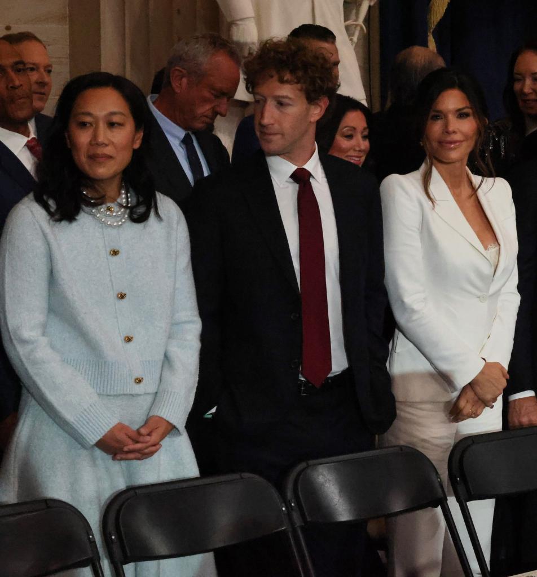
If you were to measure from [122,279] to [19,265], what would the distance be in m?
0.32

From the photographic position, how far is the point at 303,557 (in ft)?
14.8

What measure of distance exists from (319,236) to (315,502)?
3.58 feet

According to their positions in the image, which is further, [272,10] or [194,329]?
[272,10]

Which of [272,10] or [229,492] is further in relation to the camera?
[272,10]

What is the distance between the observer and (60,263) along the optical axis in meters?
4.70

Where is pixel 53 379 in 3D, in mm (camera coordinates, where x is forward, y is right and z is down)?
(4555, -513, 218)

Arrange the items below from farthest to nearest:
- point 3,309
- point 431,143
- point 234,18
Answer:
point 234,18, point 431,143, point 3,309

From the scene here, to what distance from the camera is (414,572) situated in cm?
594

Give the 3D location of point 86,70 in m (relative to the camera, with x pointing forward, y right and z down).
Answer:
(9.24, -0.88, -1.06)

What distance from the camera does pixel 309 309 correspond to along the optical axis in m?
5.35

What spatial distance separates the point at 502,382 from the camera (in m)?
5.90

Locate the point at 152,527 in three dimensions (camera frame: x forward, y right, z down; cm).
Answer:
(415, -25, 52)

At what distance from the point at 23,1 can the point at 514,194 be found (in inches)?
140

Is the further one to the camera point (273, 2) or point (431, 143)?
point (273, 2)

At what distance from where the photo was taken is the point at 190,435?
230 inches

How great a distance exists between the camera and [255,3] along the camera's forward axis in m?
8.57

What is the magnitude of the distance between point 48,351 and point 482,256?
1836 mm

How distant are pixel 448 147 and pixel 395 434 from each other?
932 millimetres

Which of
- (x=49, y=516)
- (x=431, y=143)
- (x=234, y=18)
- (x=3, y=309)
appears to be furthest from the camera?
(x=234, y=18)

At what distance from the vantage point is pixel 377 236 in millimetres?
5695

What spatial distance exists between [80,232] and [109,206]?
0.59 feet

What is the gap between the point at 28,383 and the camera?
15.3 feet
